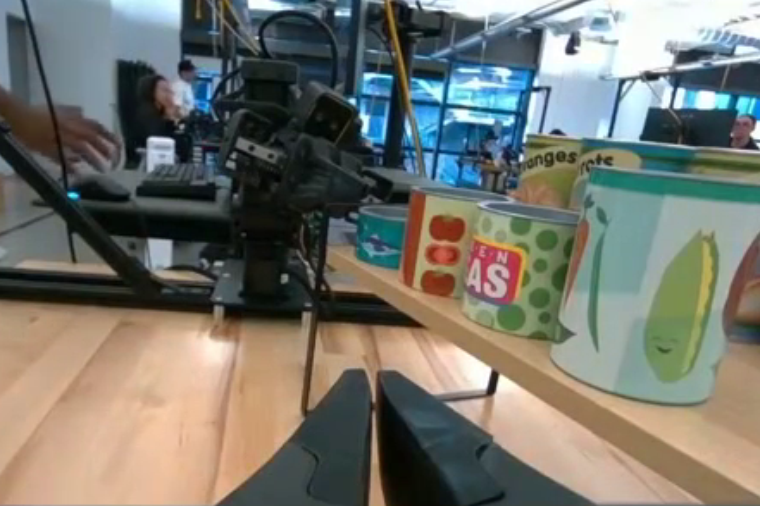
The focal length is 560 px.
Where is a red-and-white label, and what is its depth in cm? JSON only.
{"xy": [495, 265], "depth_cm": 27.7}
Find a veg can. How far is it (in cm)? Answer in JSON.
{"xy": [671, 224], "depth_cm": 20.0}
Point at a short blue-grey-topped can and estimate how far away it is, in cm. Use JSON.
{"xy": [381, 228], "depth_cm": 38.1}
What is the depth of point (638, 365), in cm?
21.5
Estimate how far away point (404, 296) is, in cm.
33.4
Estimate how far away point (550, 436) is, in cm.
48.7
